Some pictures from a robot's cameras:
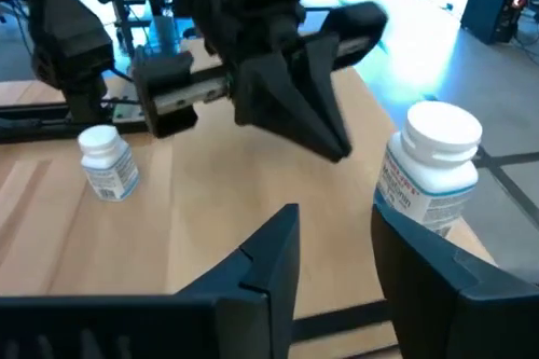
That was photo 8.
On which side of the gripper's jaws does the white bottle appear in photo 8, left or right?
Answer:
right
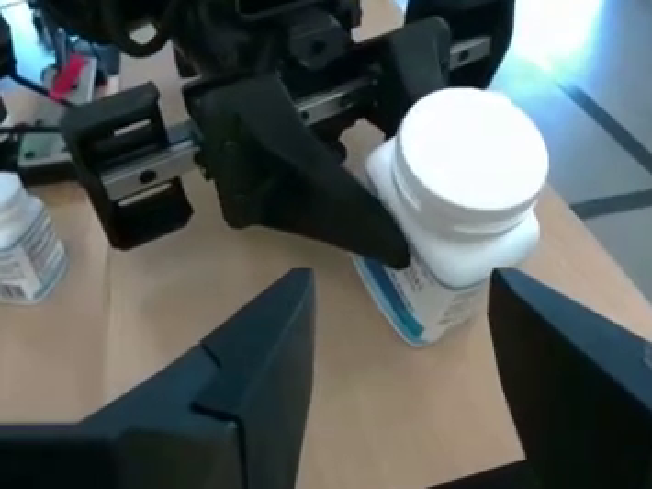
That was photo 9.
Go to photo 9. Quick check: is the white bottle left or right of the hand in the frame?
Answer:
left
